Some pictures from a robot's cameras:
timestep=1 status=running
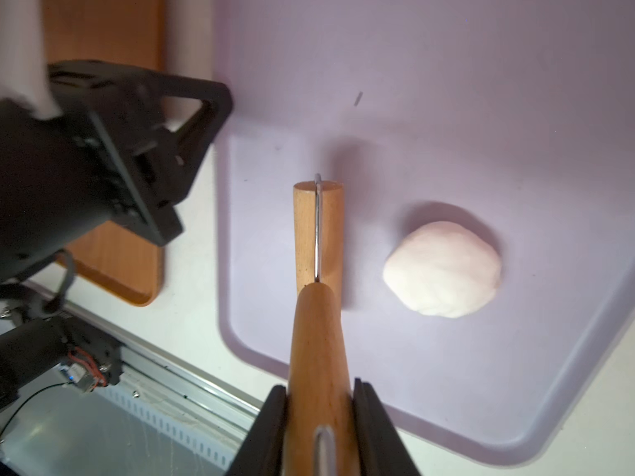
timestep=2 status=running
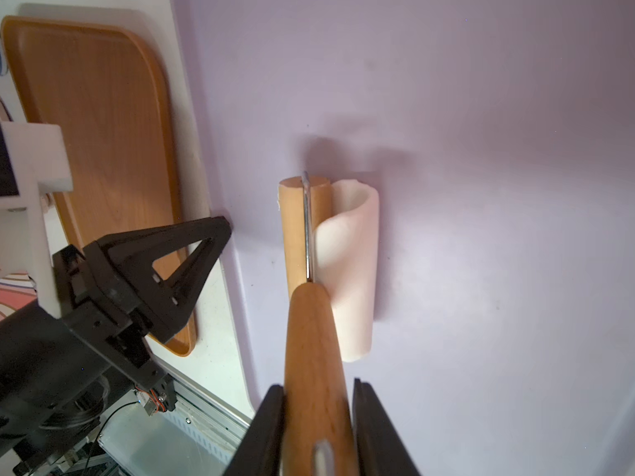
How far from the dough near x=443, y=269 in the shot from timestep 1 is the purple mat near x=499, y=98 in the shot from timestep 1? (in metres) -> 0.094
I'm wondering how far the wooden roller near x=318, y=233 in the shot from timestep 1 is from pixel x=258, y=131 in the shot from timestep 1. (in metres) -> 0.095
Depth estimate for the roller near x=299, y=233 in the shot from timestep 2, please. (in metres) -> 0.151
